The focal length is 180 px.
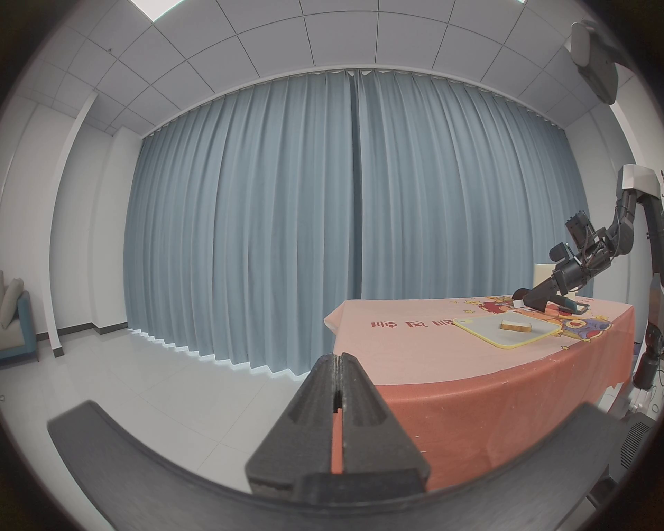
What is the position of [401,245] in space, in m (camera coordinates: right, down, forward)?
(0.491, -0.130, 1.221)

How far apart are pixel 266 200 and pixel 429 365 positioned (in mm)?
1428

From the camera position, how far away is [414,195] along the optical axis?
1205 millimetres

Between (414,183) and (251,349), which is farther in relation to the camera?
(251,349)

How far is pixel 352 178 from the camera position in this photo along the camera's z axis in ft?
4.023

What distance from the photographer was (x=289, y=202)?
131.0 cm

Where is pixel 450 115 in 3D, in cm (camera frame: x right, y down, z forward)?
(110.4, -137.3, 118.3)

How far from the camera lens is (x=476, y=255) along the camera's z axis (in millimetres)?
1173

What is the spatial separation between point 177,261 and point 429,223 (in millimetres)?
2178

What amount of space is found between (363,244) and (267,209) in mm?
775

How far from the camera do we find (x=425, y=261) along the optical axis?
1193mm

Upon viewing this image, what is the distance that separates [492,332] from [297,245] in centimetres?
118.0

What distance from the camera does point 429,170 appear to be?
3.939 feet

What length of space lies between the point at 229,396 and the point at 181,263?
121.0 centimetres

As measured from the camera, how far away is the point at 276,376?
4.031 ft

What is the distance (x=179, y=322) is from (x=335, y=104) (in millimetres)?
2477

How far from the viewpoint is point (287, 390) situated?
108.5 centimetres

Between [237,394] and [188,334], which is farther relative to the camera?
[188,334]

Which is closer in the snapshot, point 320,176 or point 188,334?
point 320,176

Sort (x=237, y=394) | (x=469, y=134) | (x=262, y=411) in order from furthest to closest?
(x=469, y=134) > (x=237, y=394) > (x=262, y=411)

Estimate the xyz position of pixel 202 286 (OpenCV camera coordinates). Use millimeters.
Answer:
(-1116, 195, 1355)

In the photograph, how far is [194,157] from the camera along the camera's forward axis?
4.536 feet

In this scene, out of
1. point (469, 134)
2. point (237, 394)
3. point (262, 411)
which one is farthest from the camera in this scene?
point (469, 134)
